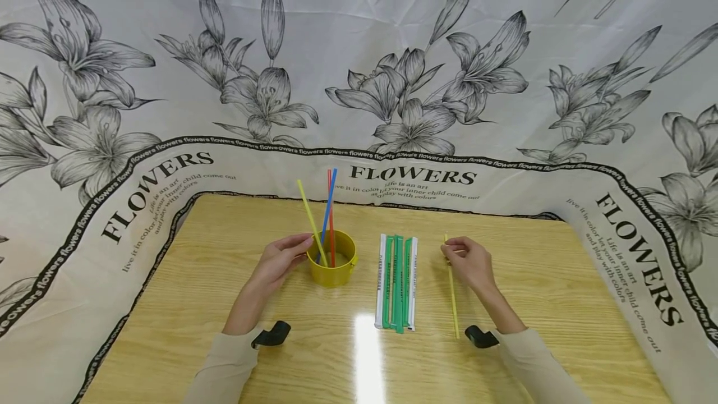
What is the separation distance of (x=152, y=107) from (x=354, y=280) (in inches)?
21.50

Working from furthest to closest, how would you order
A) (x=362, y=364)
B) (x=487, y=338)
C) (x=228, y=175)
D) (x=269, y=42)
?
1. (x=228, y=175)
2. (x=362, y=364)
3. (x=487, y=338)
4. (x=269, y=42)

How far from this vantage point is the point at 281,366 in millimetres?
477

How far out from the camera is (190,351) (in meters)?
0.48

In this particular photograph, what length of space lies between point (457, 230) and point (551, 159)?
0.26 m

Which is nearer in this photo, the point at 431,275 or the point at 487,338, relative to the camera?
the point at 487,338

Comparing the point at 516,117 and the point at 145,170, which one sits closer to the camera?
the point at 516,117

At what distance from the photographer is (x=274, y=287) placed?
1.512 feet

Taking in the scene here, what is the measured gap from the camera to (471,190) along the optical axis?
2.162 ft

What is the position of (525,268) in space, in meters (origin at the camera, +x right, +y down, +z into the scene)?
(0.420, 0.174, 0.641)

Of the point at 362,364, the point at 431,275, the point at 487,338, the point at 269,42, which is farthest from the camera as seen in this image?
the point at 431,275

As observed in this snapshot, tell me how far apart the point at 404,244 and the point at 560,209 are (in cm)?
44.3

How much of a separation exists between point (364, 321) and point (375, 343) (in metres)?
0.05

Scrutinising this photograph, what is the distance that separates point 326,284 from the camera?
0.59m

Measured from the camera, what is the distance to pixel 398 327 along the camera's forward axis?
1.737 ft

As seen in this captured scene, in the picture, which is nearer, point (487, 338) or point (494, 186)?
point (487, 338)

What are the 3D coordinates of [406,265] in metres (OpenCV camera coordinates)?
(0.132, 0.161, 0.618)

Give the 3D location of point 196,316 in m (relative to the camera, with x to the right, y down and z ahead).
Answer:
(-0.290, 0.244, 0.518)

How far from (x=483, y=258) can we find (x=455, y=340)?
0.19 metres

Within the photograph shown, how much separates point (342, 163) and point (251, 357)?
1.415 feet

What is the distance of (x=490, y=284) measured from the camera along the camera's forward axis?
18.32 inches

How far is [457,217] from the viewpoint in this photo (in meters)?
0.71

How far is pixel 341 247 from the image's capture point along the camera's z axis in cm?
61.5
